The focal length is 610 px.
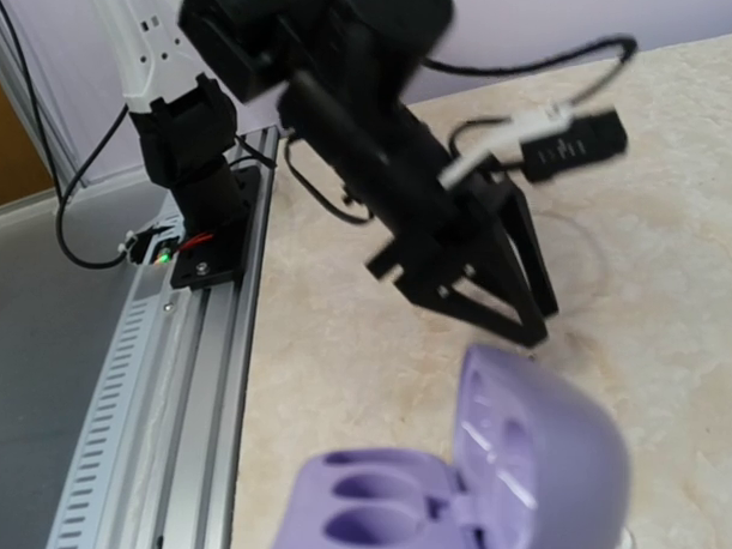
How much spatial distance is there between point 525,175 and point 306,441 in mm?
208

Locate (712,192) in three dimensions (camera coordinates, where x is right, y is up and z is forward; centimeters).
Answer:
(28.2, 6.7, 45.7)

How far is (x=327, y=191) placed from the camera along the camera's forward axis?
2.009 ft

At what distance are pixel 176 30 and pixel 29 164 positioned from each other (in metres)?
1.036

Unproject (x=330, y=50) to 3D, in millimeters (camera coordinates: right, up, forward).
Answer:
(-17, 109, 289)

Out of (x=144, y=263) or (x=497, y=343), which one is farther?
(x=144, y=263)

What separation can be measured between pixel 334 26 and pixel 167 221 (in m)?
0.435

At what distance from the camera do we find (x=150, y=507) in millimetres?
360

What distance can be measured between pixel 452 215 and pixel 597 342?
0.146 meters

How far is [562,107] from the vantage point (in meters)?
0.291

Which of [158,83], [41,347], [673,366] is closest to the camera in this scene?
[673,366]

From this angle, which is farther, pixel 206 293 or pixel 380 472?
pixel 206 293

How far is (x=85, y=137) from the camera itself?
75.9 centimetres

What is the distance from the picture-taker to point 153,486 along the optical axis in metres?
0.373

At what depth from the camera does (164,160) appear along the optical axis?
1.688 ft

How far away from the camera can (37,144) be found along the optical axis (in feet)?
2.437

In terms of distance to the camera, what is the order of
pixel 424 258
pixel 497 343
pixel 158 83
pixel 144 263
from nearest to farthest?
pixel 424 258
pixel 497 343
pixel 158 83
pixel 144 263

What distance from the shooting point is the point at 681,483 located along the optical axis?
0.943 ft

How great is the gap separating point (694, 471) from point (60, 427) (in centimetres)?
43.4

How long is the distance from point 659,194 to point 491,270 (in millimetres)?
242

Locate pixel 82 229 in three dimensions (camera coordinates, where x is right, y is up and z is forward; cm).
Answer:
(-34.4, 5.4, 70.0)

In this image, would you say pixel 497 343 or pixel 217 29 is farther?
pixel 497 343

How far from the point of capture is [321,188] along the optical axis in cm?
62.0
